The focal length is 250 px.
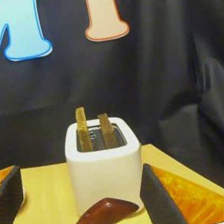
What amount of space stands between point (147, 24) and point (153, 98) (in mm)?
306

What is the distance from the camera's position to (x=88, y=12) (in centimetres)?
77.0

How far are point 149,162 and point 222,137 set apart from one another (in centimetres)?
31.6

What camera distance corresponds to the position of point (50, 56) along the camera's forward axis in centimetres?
74.2

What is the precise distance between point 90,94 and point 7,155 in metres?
0.354

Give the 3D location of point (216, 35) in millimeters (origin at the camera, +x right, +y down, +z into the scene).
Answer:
(387, -291, 795)

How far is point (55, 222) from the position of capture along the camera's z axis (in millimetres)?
414

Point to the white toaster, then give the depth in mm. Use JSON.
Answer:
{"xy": [102, 169], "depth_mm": 373}

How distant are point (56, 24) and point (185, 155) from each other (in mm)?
690

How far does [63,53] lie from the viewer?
757mm

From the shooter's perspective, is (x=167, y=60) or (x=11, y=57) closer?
(x=11, y=57)

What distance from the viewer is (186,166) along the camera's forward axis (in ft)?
2.854

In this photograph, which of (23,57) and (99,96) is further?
(99,96)

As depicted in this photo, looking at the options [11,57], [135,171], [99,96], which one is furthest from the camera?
[99,96]

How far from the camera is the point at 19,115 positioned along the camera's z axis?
2.396 feet

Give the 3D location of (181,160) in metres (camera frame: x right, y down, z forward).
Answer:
(0.257, 0.211, 0.881)

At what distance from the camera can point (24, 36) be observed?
27.48 inches

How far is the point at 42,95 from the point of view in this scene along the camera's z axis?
2.460 ft
